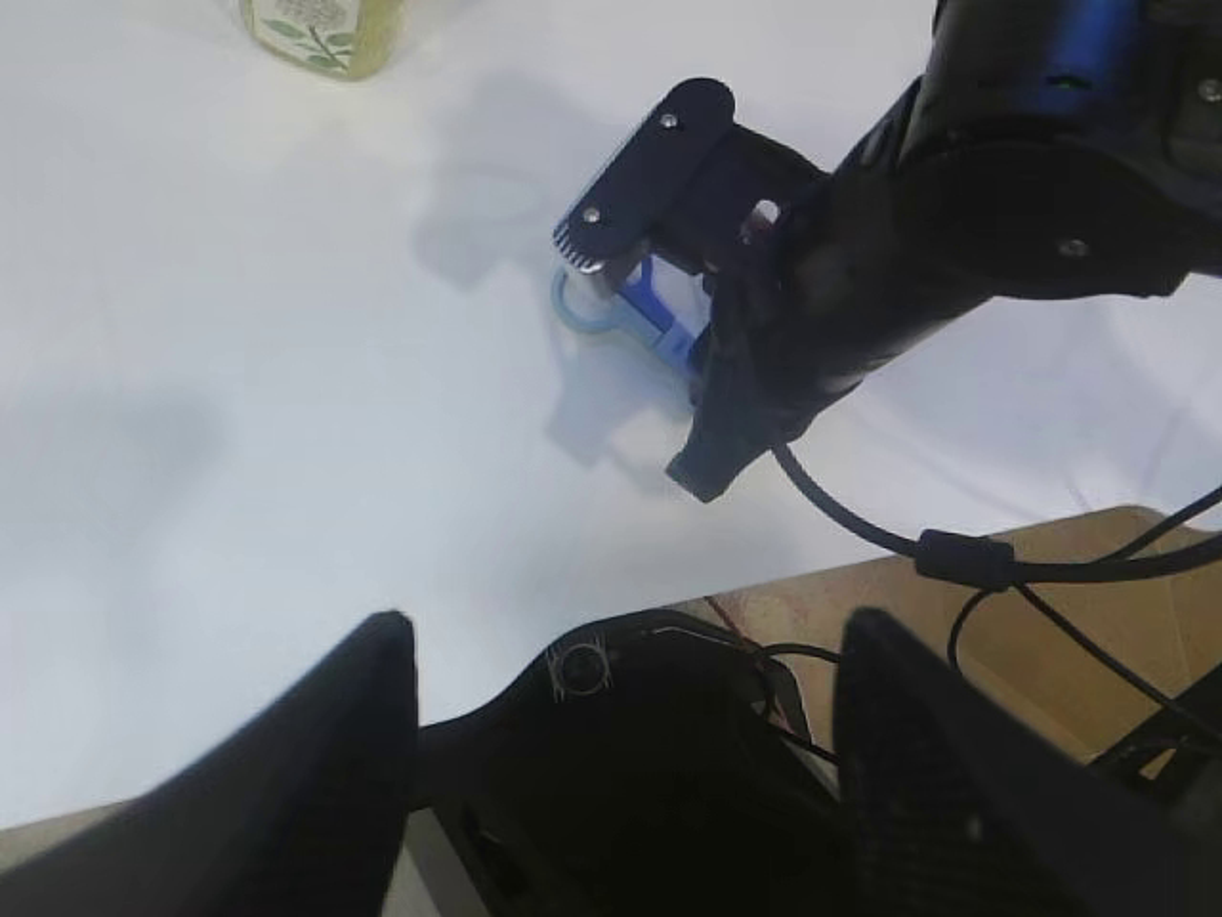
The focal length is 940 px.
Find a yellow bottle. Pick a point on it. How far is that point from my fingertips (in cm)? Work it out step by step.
Where the fingertips would meet: at (631, 672), depth ≈ 12.0 cm
Yellow bottle: at (340, 39), depth ≈ 36.7 cm
Ahead = object depth − fingertip depth = 36.7 − 12.0 = 24.7 cm
Right of the fingertips ≈ -10.8 cm
Down from the fingertips ≈ -18.2 cm
Distance = √(ahead² + right² + down²) = √(24.7² + (-10.8)² + (-18.2)²) = 32.5 cm
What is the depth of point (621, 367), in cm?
41.9
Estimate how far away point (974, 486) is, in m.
0.469
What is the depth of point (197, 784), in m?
0.079
